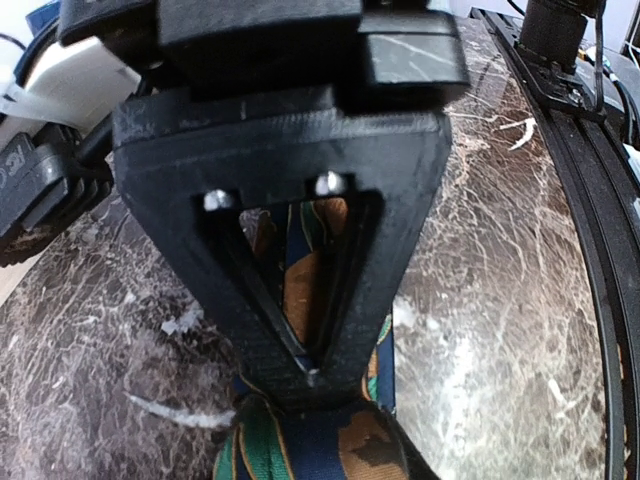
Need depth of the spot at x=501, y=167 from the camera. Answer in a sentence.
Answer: Seen from the camera, the spot at x=501, y=167 lies at a depth of 169 mm.
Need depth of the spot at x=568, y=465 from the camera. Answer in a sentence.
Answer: Seen from the camera, the spot at x=568, y=465 lies at a depth of 79 mm.
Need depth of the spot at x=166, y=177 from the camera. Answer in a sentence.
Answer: Seen from the camera, the spot at x=166, y=177 lies at a depth of 62 mm.
